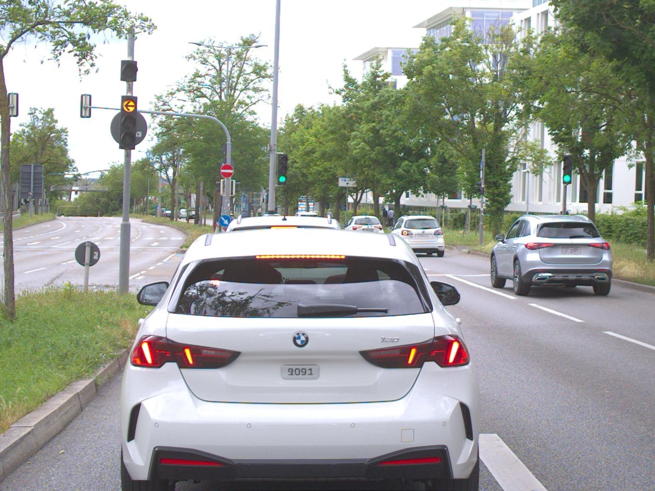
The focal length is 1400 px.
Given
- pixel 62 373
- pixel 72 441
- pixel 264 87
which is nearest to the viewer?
pixel 72 441

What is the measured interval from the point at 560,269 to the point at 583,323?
225 inches

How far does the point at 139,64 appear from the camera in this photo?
22347 millimetres

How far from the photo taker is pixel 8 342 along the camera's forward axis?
14.1 metres

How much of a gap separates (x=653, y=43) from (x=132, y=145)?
14735mm

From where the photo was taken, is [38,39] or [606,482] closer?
[606,482]

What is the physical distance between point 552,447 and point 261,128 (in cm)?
5670

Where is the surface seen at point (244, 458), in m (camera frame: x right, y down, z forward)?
(-0.38, 0.97, 6.42)

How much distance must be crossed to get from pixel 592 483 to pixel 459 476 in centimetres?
204

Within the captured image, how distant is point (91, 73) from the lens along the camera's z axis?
49.6 feet

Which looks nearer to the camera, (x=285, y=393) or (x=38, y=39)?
(x=285, y=393)

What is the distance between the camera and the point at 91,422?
35.0ft

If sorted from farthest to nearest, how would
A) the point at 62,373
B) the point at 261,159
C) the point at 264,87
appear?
the point at 264,87 → the point at 261,159 → the point at 62,373

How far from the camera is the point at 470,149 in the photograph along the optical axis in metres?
68.7

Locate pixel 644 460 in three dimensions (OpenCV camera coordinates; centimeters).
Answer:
(205, 138, 906)

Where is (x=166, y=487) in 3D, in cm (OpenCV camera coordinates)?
(-76, 113, 660)

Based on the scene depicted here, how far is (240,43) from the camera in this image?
7855cm

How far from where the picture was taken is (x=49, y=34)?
15.4 m

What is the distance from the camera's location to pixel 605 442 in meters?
10.0

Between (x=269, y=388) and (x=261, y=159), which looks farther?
(x=261, y=159)

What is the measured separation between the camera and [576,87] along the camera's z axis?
127 ft

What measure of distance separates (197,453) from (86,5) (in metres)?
9.92

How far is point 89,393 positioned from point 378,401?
5.19 metres
